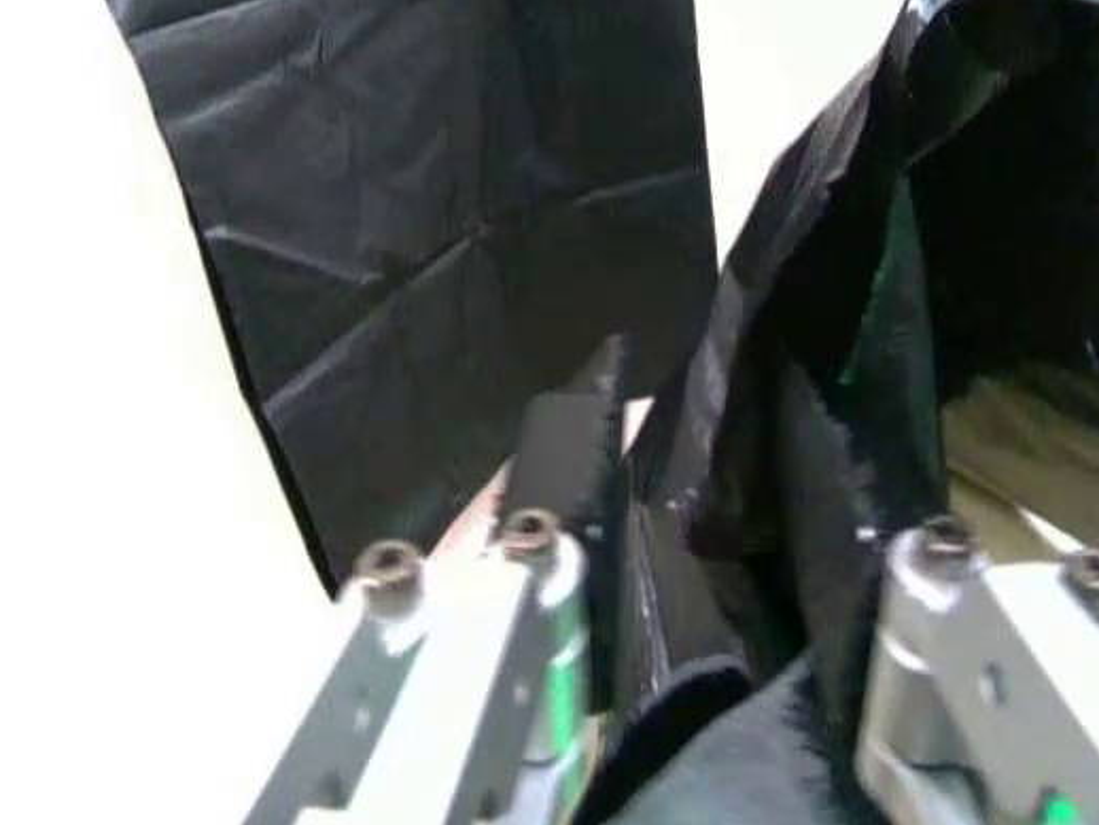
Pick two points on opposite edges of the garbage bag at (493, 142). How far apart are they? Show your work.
Real size ≈ 27.5 cm
Edge pixels: (199, 244), (696, 72)
Size in pixels = √((696 − 199)² + (244 − 72)²) = 526 px
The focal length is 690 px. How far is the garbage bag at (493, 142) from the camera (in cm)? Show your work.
Distance = focal length × real size ÷ size in pixels = 690 × 27.5 ÷ 526 = 36.1 cm
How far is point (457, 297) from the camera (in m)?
0.402
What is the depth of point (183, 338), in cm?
34.7
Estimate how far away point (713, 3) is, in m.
0.496
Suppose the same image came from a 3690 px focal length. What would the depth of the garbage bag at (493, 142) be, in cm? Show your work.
Distance = focal length × real size ÷ size in pixels = 3690 × 27.5 ÷ 526 = 192.9 cm
